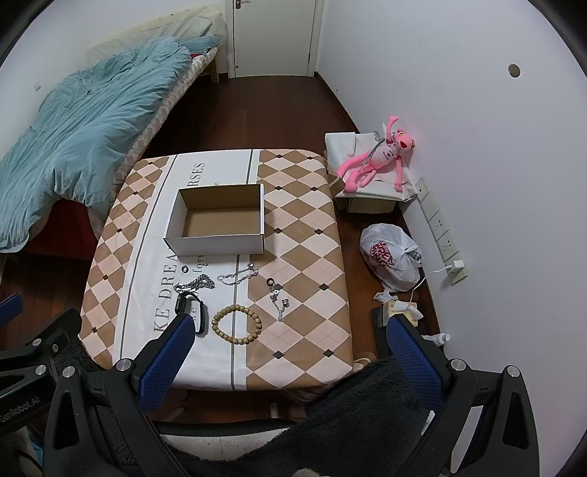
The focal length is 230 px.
[request] What's the z-distance of the spot at pixel 303,423 from the camera?
A: 99 cm
B: 52 cm
C: 28 cm
D: 187 cm
[reply] C: 28 cm
[request] What's the camera depth reading for the spot at pixel 120,243?
A: 170 cm
B: 85 cm
C: 42 cm
D: 21 cm
[reply] C: 42 cm
[request] I need the actual distance from the spot at pixel 275,70 to the spot at pixel 107,298, not the on-screen one.
A: 260 cm
B: 625 cm
C: 403 cm
[reply] A: 260 cm
[request] From where the camera is, is the spot at pixel 107,298 the more distant one compared to the spot at pixel 275,70?
A: Yes
B: No
[reply] B: No
[request] how far between the spot at pixel 303,423 and the spot at pixel 120,243
A: 52 cm
B: 34 cm
[reply] A: 52 cm
